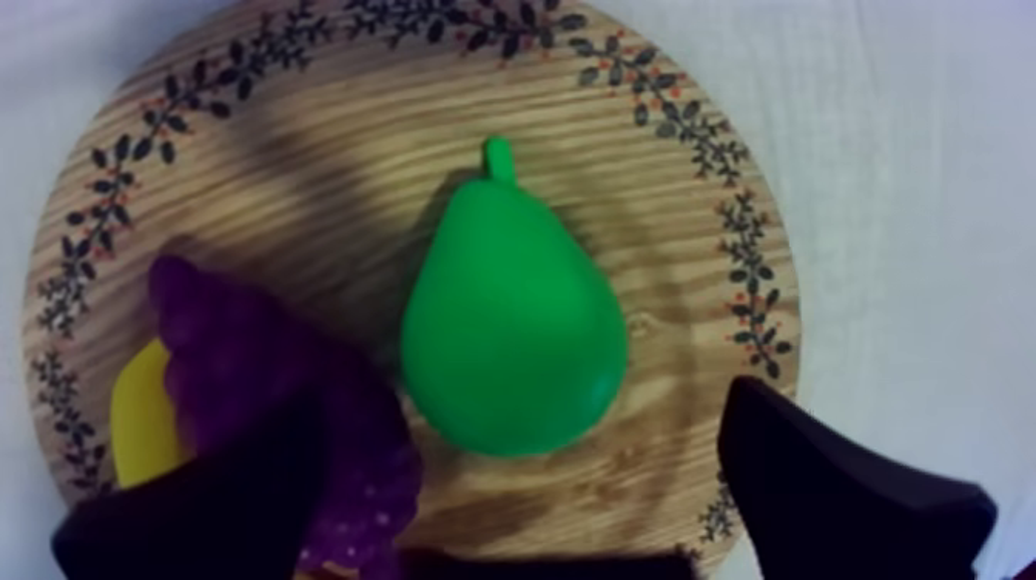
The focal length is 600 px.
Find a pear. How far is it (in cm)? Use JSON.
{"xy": [514, 332], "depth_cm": 16.5}
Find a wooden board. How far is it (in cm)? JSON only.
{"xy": [387, 168], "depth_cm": 19.9}
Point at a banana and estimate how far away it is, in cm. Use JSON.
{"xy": [144, 411], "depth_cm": 17.4}
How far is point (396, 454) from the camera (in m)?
0.184
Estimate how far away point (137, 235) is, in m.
0.181
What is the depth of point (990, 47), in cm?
25.4
